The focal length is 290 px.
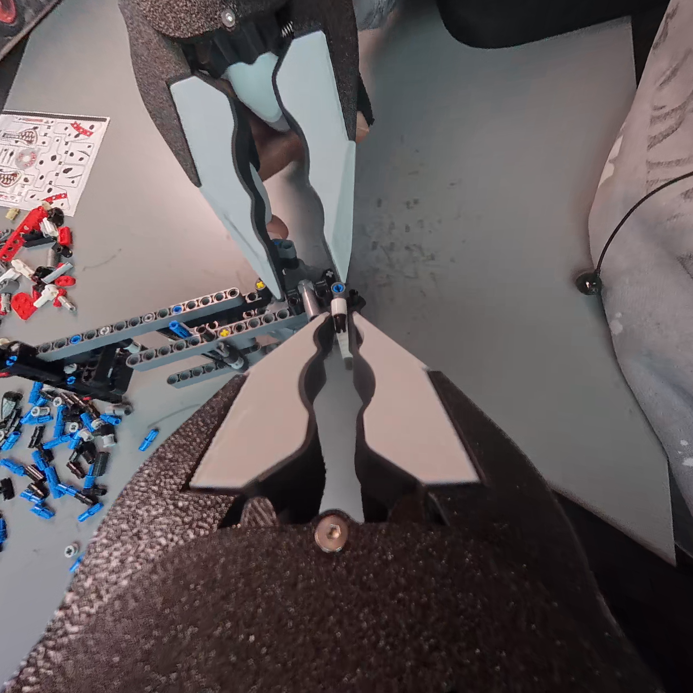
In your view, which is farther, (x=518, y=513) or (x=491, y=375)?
(x=491, y=375)

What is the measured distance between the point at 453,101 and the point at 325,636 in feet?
1.037

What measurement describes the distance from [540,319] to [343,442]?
154 mm

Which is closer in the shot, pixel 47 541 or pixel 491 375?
pixel 491 375

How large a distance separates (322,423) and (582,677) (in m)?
0.169

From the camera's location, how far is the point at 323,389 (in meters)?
0.204

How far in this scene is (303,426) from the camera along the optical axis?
7.7cm

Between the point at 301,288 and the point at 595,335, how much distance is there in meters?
0.186

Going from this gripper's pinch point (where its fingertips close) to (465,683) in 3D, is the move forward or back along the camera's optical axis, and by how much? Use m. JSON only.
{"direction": "back", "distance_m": 0.116}

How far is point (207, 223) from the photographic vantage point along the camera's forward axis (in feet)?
0.799

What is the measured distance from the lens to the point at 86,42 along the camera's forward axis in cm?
30.7

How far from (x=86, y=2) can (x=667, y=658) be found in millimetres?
705

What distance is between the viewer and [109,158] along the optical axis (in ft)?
0.892

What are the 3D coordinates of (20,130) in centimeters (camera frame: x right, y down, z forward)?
(-32.9, -21.8, 29.3)

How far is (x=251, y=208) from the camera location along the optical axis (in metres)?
0.139

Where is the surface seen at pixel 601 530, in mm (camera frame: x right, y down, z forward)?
(138, 99, 157)

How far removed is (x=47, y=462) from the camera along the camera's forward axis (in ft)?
0.721

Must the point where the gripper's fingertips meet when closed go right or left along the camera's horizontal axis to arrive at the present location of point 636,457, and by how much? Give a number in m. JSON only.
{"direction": "right", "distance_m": 0.168}

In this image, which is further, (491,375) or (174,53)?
(491,375)

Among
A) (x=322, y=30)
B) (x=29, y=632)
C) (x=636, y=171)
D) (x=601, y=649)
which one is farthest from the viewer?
(x=29, y=632)

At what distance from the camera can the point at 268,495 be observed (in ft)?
0.210

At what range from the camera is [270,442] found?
0.073m

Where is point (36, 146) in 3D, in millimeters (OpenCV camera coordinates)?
(-307, -198, 287)

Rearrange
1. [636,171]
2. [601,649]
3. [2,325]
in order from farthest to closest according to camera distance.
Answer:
[2,325]
[636,171]
[601,649]

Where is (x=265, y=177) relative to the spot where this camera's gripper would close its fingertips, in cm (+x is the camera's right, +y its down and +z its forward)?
(-5.4, -9.9, 4.2)

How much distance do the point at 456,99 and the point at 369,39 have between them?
0.102 m

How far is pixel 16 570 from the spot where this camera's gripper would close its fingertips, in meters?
0.302
